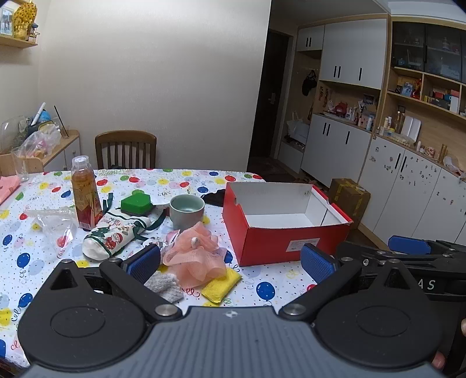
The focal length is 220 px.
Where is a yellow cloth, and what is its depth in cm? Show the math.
Location: (219, 286)
Opposite edges: (214, 278), (229, 291)
Apparent size = sqrt((229 - 214)**2 + (291 - 278)**2) = 20 px
Actual size ~ 3.6 cm
Depth = focal length * actual size / apparent size = 220 * 3.6 / 20 = 39.6 cm
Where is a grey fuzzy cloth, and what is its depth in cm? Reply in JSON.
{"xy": [162, 284], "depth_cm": 32.8}
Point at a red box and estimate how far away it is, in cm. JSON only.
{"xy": [271, 219], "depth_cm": 61.7}
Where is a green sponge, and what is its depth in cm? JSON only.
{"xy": [138, 203], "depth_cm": 51.6}
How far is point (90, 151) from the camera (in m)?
1.251
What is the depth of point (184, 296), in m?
0.355
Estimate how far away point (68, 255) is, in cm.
37.2
